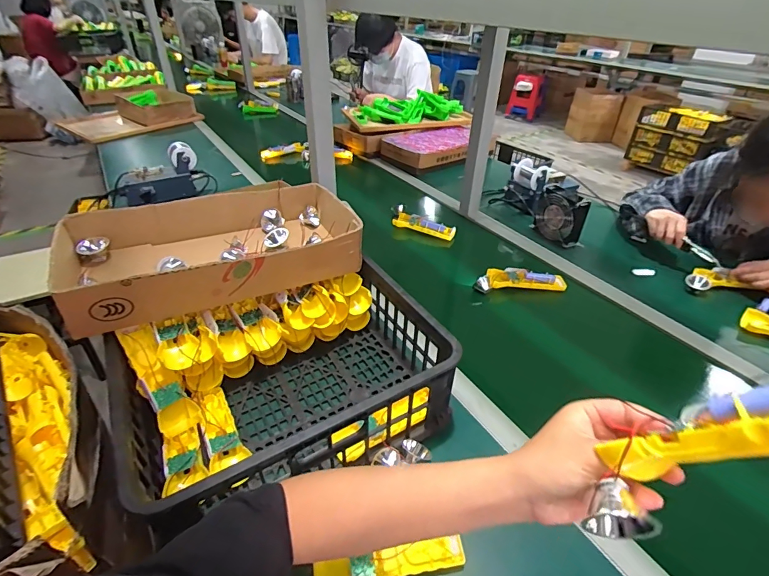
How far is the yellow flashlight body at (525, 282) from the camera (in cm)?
89.1
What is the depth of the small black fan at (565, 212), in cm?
103.4
